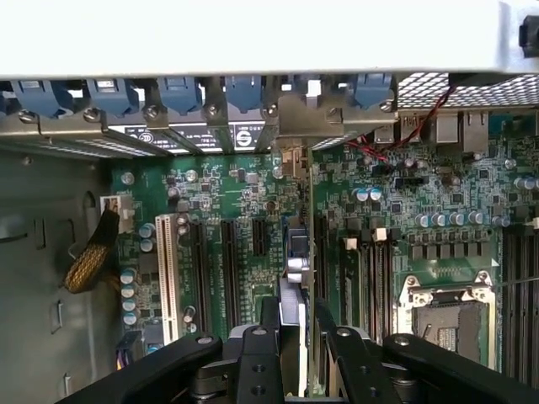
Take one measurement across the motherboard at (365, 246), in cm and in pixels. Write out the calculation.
Physical size: about 29.1 cm
Edge pixels: (119, 246), (529, 246)
Size in pixels = 529 - 119 = 410 px
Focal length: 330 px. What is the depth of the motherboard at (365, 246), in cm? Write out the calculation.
Distance from the camera = focal length * physical size / size in pixels = 330 * 29.1 / 410 = 23.4 cm
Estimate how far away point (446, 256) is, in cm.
23.2
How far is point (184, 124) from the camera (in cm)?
11.4
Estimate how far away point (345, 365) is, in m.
0.09
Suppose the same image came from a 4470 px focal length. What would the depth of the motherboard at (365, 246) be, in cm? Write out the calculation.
Distance from the camera = focal length * physical size / size in pixels = 4470 * 29.1 / 410 = 317.3 cm
